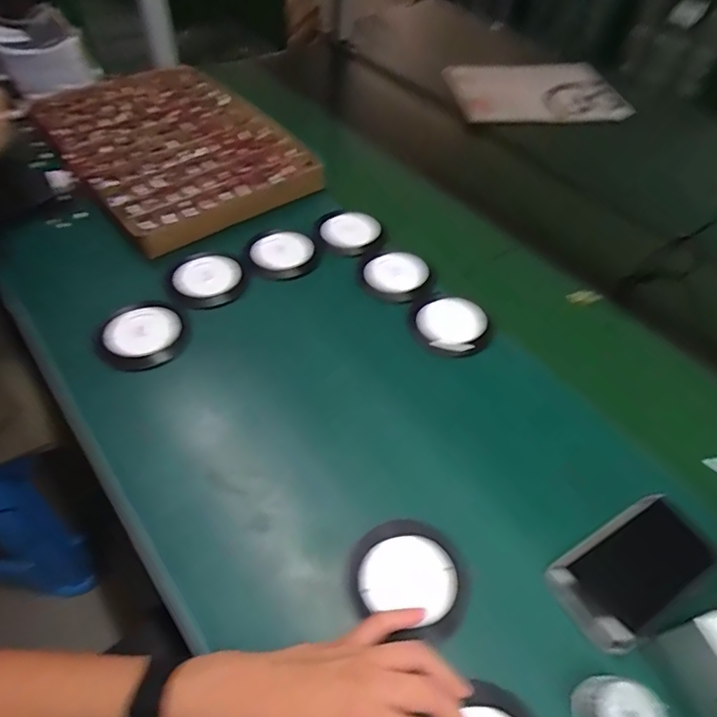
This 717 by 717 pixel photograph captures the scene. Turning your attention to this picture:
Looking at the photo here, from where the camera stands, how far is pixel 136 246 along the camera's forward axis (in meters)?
0.649

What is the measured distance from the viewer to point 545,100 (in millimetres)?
1040

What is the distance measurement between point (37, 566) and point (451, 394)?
0.946m

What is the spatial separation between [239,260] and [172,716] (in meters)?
0.490

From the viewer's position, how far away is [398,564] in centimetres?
41.4

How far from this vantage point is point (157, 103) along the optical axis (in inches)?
30.99

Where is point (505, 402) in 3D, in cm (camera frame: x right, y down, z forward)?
(18.3, 5.5, 61.2)

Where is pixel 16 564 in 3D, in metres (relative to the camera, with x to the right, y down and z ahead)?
(-0.681, 0.411, 0.981)

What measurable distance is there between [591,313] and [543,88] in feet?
2.298

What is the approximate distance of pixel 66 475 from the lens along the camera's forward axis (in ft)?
2.666

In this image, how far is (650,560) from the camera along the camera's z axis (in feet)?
1.458

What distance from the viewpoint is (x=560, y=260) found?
4.864 feet

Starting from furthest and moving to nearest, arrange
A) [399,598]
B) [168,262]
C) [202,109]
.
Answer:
[202,109] > [168,262] > [399,598]

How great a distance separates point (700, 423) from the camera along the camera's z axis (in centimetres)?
58.1

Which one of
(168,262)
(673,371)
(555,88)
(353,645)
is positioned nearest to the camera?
(353,645)

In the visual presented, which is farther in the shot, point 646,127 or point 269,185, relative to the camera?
point 646,127

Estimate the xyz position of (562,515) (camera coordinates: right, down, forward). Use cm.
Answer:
(25.2, 19.4, 60.9)

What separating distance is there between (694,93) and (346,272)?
1989 mm

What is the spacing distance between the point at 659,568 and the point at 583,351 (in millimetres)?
253

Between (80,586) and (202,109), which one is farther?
(80,586)

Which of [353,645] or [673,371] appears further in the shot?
[673,371]

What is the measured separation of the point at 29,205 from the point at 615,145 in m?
2.161

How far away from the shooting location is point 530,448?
0.617 metres
